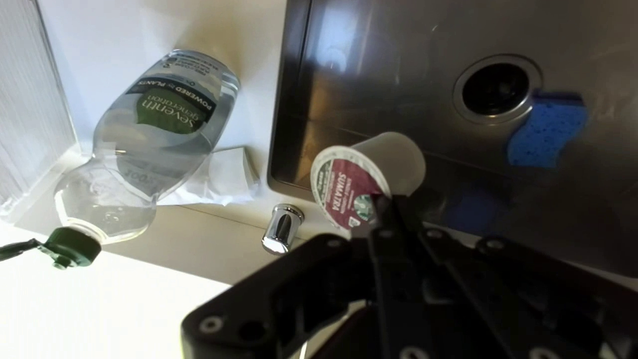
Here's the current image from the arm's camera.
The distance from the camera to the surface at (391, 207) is 6.0 inches.
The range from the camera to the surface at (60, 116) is 18.1 inches.
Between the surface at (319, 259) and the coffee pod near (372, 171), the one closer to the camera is the surface at (319, 259).
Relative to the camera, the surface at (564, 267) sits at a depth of 4.3 inches.
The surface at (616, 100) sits 19.0 inches from the camera.
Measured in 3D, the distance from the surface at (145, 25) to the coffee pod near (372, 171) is 11.7 inches.
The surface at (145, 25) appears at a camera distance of 13.7 inches.
